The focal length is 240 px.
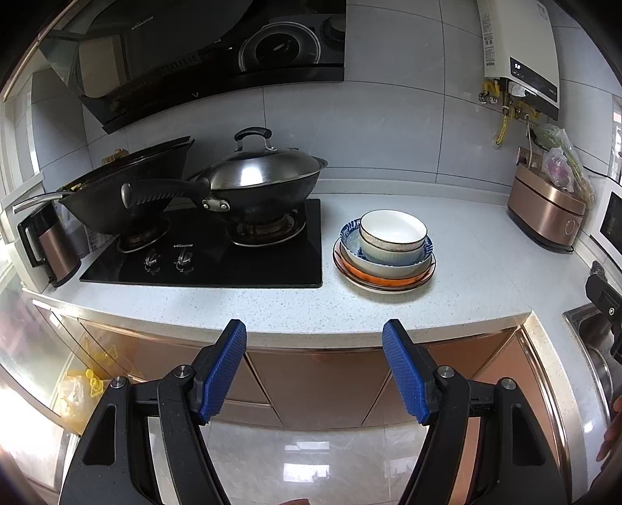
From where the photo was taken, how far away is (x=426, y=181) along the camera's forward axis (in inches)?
30.99

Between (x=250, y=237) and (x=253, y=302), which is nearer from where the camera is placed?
(x=253, y=302)

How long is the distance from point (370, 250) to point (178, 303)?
1.210 ft

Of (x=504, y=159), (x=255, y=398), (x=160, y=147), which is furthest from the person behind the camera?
(x=504, y=159)

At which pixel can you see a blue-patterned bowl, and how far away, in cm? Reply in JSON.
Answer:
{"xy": [383, 262], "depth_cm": 37.3}

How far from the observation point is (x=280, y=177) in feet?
1.40

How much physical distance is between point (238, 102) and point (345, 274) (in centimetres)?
65.7

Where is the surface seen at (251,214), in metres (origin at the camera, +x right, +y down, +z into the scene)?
(-0.121, -0.094, 0.458)

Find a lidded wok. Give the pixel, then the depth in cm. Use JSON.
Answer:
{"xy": [261, 183], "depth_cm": 40.5}

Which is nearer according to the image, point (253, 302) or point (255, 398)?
point (253, 302)

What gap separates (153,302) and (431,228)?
2.327ft

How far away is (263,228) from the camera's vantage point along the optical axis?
1.885ft

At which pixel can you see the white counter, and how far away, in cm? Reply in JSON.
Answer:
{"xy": [467, 280], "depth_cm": 43.1}

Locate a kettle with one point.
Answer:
(47, 245)

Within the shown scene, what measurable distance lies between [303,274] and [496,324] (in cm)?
40.3

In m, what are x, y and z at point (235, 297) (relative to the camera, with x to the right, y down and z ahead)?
(-0.142, 0.066, 0.422)

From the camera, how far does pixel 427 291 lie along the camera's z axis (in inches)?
16.34

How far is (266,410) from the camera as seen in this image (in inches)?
25.87

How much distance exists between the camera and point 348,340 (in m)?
0.37

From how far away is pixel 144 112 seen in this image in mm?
556

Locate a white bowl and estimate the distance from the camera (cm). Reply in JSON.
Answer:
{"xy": [393, 231], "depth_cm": 38.7}

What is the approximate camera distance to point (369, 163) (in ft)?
2.50

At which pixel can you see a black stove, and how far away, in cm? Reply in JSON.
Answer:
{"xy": [202, 256], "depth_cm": 52.3}
